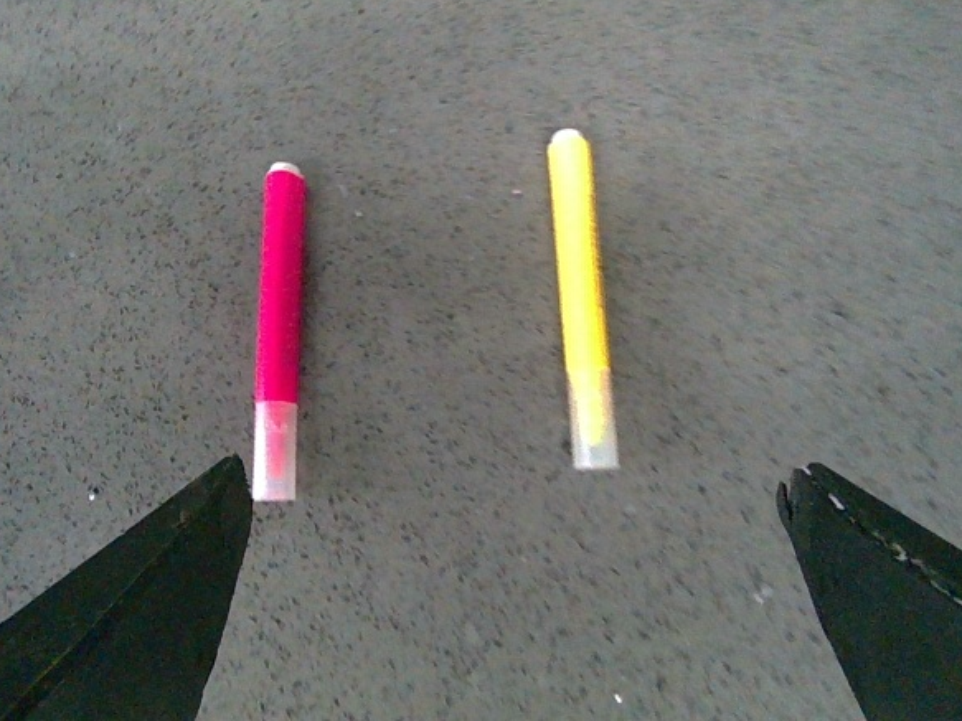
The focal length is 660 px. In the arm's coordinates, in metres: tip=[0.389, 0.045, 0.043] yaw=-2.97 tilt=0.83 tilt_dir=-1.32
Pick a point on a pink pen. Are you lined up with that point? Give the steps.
Pink pen: at (284, 185)
Spot straight below the gripper: (505, 513)
Offset right in the image: about -0.085 m
Offset up in the image: about 0.122 m
Image right, in the arm's axes = (cos(yaw), sin(yaw)) = (cos(-2.97), sin(-2.97)) = (-0.985, -0.171)
Image up, in the arm's axes = (-sin(yaw), cos(yaw)) = (0.171, -0.985)
Move = offset right * image right + offset up * image up = -0.085 * (-0.985, -0.171) + 0.122 * (0.171, -0.985) = (0.105, -0.106) m
Target = tip + move = (0.389, 0.045) + (0.105, -0.106) = (0.494, -0.061) m
Distance to move = sqrt(0.105^2 + (-0.106)^2) = 0.149 m
Lined up (within 0.02 m)? 0.149 >= 0.02, so no
